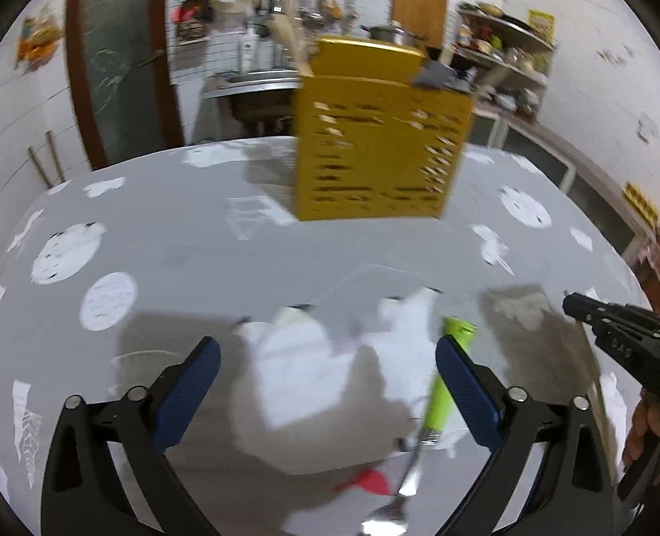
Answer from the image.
Question: The spot at pixel <477, 215> or the spot at pixel <475, 340>: which one is farther away from the camera?
Answer: the spot at pixel <477, 215>

Question: Next, the distance between the spot at pixel <475, 340> and the spot at pixel <320, 133>. A rough figure will do.
Answer: 7 inches

Question: How far away does the spot at pixel <507, 245> sit from the point where this was shot? A rough figure will do.
Answer: 9 inches

Question: Measure the spot at pixel <317, 257> to the spot at pixel <507, 245>, straight line. A rough figure will do.
Answer: 8 inches

Question: How far off is the spot at pixel <351, 206> from whoever took this picture? A rough figure will do.
Answer: 9 inches

Question: I'd like to know which is nearer the camera: the spot at pixel <320, 133> or the spot at pixel <317, 257>.
Answer: the spot at pixel <320, 133>

Question: So is the spot at pixel <353, 305> further from the camera than 20 inches, would you say?
Answer: no

